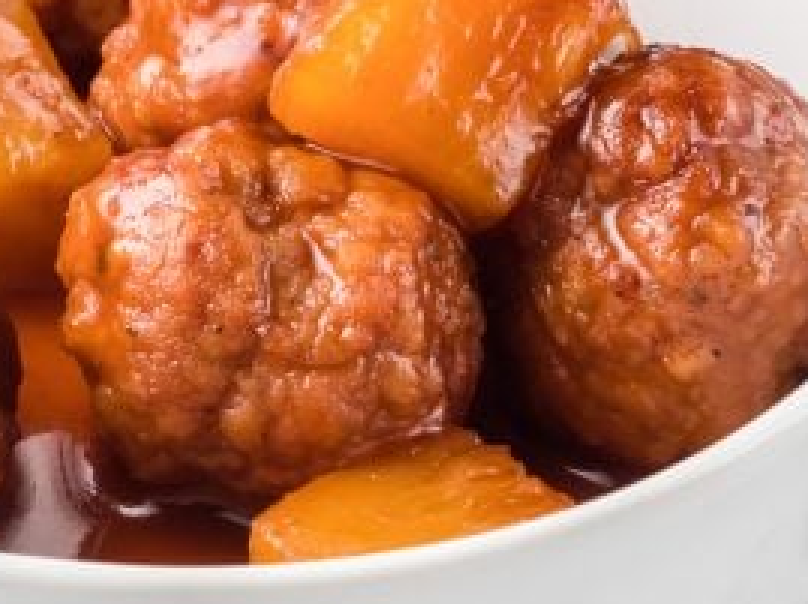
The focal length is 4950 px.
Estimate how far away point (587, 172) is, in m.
0.38
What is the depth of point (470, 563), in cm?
34.6
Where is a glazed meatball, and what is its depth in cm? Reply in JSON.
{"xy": [680, 256], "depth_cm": 37.1}
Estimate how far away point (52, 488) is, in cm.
38.1
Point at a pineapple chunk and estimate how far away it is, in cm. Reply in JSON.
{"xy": [455, 37], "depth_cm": 38.0}
